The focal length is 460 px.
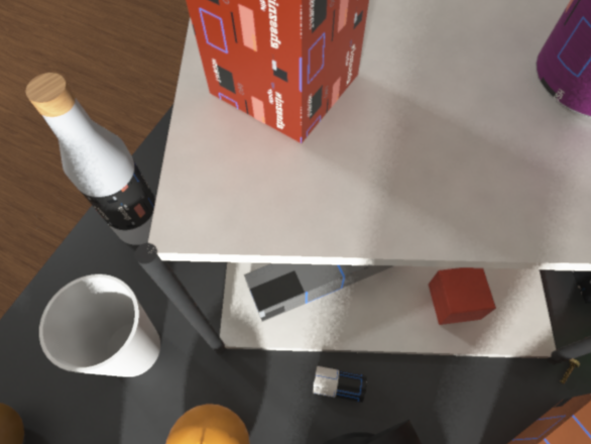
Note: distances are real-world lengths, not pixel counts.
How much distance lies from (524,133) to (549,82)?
1.50 inches

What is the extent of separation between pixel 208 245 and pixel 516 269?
0.394 metres

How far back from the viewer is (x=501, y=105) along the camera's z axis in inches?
11.91

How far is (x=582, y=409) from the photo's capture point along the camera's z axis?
402mm

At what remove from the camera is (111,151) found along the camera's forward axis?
0.420m

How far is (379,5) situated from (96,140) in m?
0.259

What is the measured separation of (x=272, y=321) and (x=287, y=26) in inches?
13.50

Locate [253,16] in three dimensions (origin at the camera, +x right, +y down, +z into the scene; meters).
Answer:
(-0.020, -0.099, 0.224)

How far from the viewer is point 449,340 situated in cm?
48.5

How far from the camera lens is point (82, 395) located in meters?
0.474

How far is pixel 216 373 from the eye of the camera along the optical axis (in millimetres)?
482

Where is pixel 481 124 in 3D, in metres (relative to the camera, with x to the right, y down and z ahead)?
(0.118, -0.062, 0.296)

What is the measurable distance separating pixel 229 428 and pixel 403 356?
7.67 inches

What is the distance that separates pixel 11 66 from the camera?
64.02 inches

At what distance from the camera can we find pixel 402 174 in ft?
0.919

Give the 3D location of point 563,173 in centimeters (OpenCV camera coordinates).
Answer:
(16.0, -2.9, 27.9)

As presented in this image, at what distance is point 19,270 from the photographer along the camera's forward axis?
1282 millimetres

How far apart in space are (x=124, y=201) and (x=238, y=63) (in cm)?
25.6
